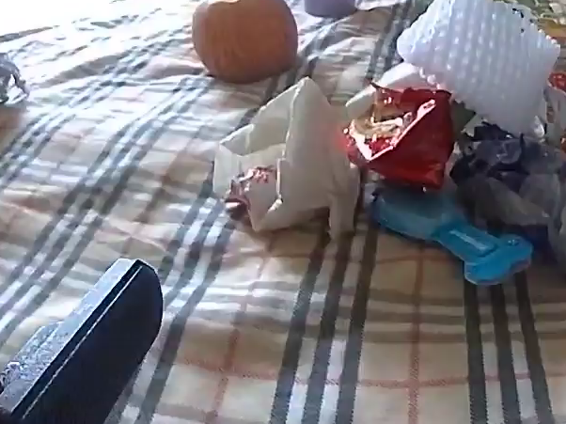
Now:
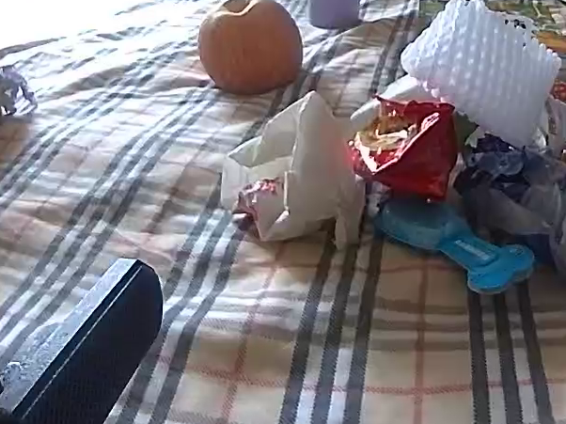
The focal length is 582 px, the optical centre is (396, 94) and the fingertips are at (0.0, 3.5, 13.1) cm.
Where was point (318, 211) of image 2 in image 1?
[312, 200]
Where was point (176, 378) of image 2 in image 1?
[166, 370]
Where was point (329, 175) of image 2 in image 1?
[323, 163]
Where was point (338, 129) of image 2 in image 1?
[332, 116]
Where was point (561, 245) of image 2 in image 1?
[560, 236]
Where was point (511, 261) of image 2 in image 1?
[509, 252]
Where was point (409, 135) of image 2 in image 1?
[405, 123]
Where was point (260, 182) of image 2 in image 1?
[253, 170]
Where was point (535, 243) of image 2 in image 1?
[533, 234]
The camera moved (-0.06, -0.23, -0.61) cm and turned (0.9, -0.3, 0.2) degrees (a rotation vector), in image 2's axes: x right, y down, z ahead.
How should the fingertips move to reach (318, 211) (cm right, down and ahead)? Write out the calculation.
Match in image 1: (312, 200)
Lens distortion: small
Corrected for the turn = (312, 200) rotated by (-0.9, 0.3, -0.2) degrees = (315, 210)
Parallax in x = 315 - 318 = -3 px, too small to triangulate
Depth ~ 30.3 cm
Right of the camera ~ -4.2 cm
Down from the camera ~ 6.2 cm
Offset = (right, down, depth) - fingertips = (-4.2, 6.2, 30.3) - (0.0, 3.5, 13.1) = (-4.2, 2.7, 17.2) cm
Would the fingertips close on that exact spot? no
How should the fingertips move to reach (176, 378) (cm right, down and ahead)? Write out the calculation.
Match in image 1: (166, 370)
Lens distortion: too large to triangulate
Depth ~ 21.8 cm
Right of the camera ~ -9.6 cm
Down from the camera ~ 12.3 cm
Offset = (right, down, depth) - fingertips = (-9.6, 12.3, 21.8) - (0.0, 3.5, 13.1) = (-9.6, 8.8, 8.7) cm
Would the fingertips close on that exact spot? no
